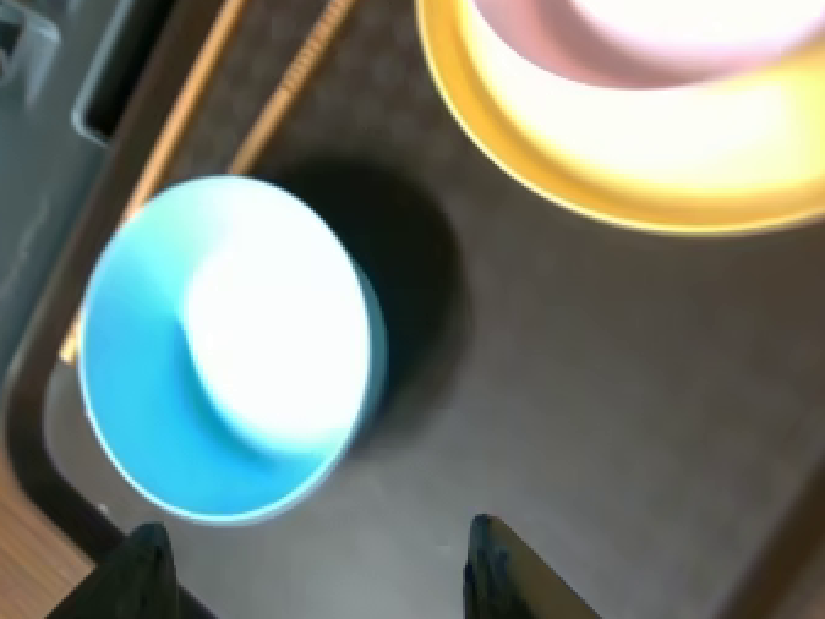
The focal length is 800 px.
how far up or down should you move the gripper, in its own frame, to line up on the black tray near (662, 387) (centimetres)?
Go 6 cm down.
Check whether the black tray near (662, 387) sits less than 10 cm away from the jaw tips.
Nope.
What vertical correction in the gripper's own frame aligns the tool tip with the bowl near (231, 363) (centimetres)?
Move the gripper 9 cm down.
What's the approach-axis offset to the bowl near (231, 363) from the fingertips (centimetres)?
About 21 cm.
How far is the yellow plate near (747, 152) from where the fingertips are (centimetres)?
22 cm away.
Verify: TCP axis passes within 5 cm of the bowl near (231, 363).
Nope.
